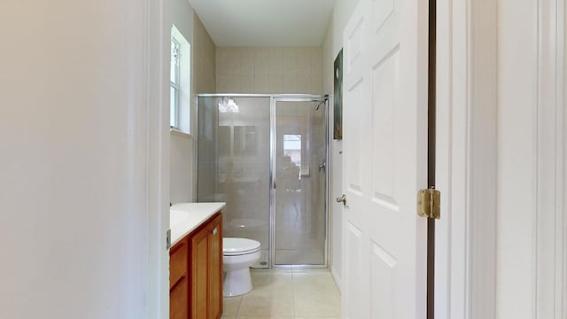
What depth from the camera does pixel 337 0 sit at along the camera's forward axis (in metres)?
2.58

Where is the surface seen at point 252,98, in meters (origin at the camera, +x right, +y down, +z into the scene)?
(-0.37, -0.71, 3.42)

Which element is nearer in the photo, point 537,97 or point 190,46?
point 537,97

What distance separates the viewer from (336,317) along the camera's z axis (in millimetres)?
2150

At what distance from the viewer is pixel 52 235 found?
1.71ft

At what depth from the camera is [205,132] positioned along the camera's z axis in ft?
10.7

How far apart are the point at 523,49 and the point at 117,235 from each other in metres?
0.95

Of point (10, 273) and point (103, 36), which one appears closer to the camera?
point (10, 273)

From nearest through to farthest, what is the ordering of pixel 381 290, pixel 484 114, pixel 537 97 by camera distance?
pixel 537 97 → pixel 484 114 → pixel 381 290

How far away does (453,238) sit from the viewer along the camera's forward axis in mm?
732

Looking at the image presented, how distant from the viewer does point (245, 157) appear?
3.49m

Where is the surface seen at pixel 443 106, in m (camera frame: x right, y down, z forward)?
(0.42, -0.14, 0.77)

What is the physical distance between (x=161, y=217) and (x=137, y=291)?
0.18 m

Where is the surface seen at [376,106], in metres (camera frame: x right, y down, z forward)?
(0.38, -0.21, 1.19)

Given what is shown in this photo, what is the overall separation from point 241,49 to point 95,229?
347 centimetres

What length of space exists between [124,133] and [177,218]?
115cm

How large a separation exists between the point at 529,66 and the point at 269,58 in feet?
11.2

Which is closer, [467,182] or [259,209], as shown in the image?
[467,182]

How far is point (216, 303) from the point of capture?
6.23 feet

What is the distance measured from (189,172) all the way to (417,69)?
2.44 meters

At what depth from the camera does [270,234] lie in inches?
132

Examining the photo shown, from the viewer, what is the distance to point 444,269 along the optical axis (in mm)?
767

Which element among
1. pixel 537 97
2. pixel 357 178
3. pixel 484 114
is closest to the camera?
pixel 537 97
